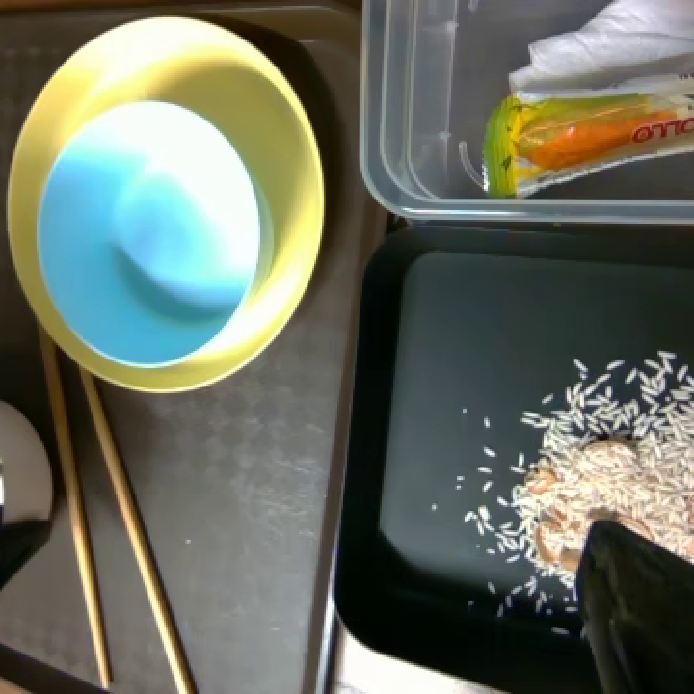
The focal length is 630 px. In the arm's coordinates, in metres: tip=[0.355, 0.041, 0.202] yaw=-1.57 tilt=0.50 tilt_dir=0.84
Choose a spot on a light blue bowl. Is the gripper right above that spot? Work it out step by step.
Light blue bowl: at (149, 230)
Going straight down, the gripper lands at: (437, 378)
Offset right in the picture: about -0.152 m
Offset up in the picture: about 0.071 m
Picture right, in the arm's axes = (cos(yaw), sin(yaw)) = (cos(-1.57), sin(-1.57)) = (0.001, -1.000)
Picture up, in the arm's axes = (-sin(yaw), cos(yaw)) = (1.000, 0.001)
Move = offset right * picture right + offset up * picture up = -0.152 * (0.001, -1.000) + 0.071 * (1.000, 0.001) = (0.071, 0.152) m
Goal = tip + move = (0.355, 0.041) + (0.071, 0.152) = (0.426, 0.193) m
Length of the move = sqrt(0.071^2 + 0.152^2) = 0.168 m
Lined up (within 0.02 m)? 0.168 >= 0.02, so no
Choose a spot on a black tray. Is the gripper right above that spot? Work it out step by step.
Black tray: at (492, 305)
Going straight down, the gripper lands at: (437, 378)
Offset right in the picture: about 0.022 m
Offset up in the picture: about 0.034 m
Picture right, in the arm's axes = (cos(yaw), sin(yaw)) = (cos(-1.57), sin(-1.57)) = (0.001, -1.000)
Picture up, in the arm's axes = (-sin(yaw), cos(yaw)) = (1.000, 0.001)
Move = offset right * picture right + offset up * picture up = 0.022 * (0.001, -1.000) + 0.034 * (1.000, 0.001) = (0.034, -0.022) m
Goal = tip + move = (0.355, 0.041) + (0.034, -0.022) = (0.389, 0.019) m
Length of the move = sqrt(0.034^2 + (-0.022)^2) = 0.040 m
Lined up (within 0.02 m)? 0.040 >= 0.02, so no
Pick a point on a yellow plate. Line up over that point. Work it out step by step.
Yellow plate: at (166, 58)
Going straight down, the gripper lands at: (437, 378)
Offset right in the picture: about -0.137 m
Offset up in the picture: about 0.156 m
Picture right, in the arm's axes = (cos(yaw), sin(yaw)) = (cos(-1.57), sin(-1.57)) = (0.001, -1.000)
Picture up, in the arm's axes = (-sin(yaw), cos(yaw)) = (1.000, 0.001)
Move = offset right * picture right + offset up * picture up = -0.137 * (0.001, -1.000) + 0.156 * (1.000, 0.001) = (0.156, 0.137) m
Goal = tip + move = (0.355, 0.041) + (0.156, 0.137) = (0.511, 0.178) m
Length of the move = sqrt(0.156^2 + 0.137^2) = 0.208 m
Lined up before the move (within 0.02 m)? 0.208 >= 0.02, so no
